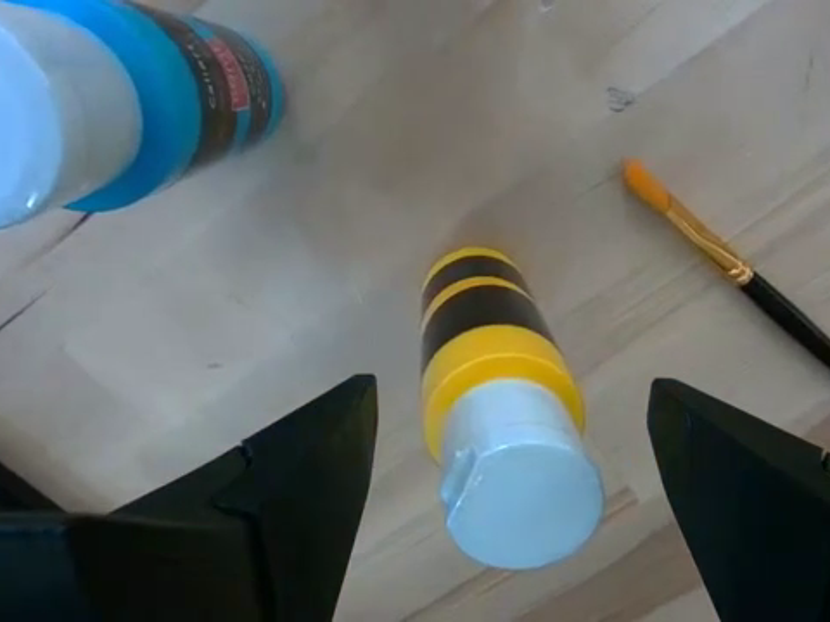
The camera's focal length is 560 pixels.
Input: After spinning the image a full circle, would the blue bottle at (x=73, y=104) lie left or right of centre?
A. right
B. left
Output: B. left
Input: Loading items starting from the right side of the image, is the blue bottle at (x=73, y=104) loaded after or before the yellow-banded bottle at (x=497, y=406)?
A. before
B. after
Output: B. after
